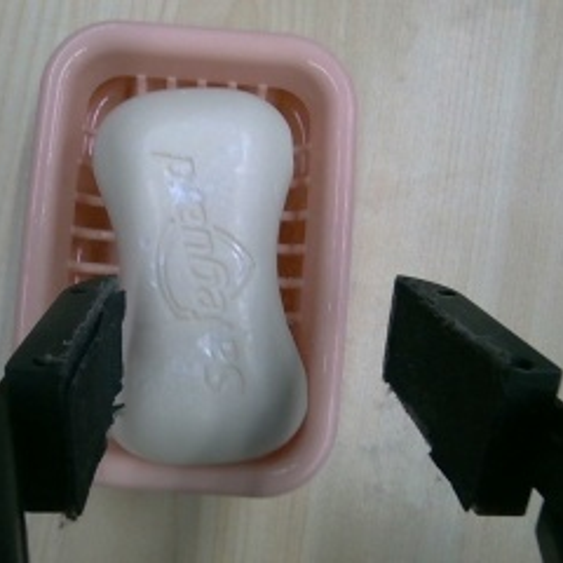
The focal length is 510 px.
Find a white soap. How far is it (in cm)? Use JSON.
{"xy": [207, 275], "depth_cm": 11.6}
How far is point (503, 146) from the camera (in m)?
0.17
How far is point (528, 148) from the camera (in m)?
0.17
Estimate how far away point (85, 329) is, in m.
0.08
